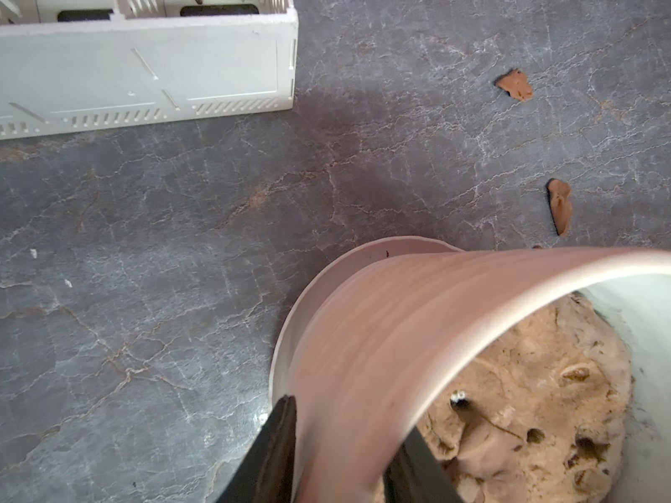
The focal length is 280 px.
Tell me how far into the scene point x=512, y=387 sits, measured from the camera.
A. 4 centimetres B. 14 centimetres C. 7 centimetres D. 26 centimetres
Answer: B. 14 centimetres
I need to know if point x=403, y=465 is closer than 12 centimetres to the camera.
A. Yes B. No
Answer: A. Yes
Work out whether point x=547, y=182 or point x=154, y=138 is the more distant one.
A. point x=154, y=138 B. point x=547, y=182
Answer: B. point x=547, y=182
distance camera point x=44, y=374
A. 9 centimetres B. 20 centimetres
Answer: B. 20 centimetres
How long would a straight line from point x=403, y=465 to point x=44, y=374 be?
A. 26 centimetres B. 16 centimetres C. 10 centimetres
Answer: A. 26 centimetres
I want to know how far point x=154, y=138 is from point x=357, y=69.
A. 32 centimetres B. 60 centimetres C. 17 centimetres D. 112 centimetres
Answer: C. 17 centimetres
Point x=59, y=380 and point x=547, y=182: distance?
A. 69 centimetres B. 44 centimetres
Answer: B. 44 centimetres
Is it more than 9.9 centimetres from the camera to point x=59, y=380?
A. No B. Yes
Answer: B. Yes
